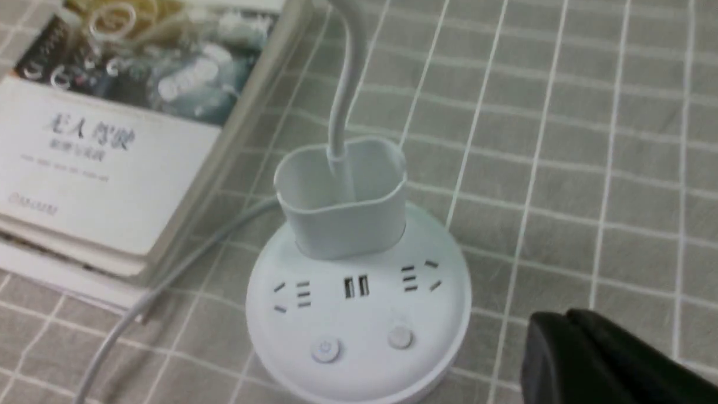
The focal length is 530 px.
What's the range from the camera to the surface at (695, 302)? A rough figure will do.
32 cm.
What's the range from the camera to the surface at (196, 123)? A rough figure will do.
37 cm.
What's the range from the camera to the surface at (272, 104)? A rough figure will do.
42 cm.
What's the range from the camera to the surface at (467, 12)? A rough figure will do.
45 cm.
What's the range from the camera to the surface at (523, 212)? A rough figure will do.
36 cm.
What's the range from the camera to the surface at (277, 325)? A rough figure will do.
31 cm.
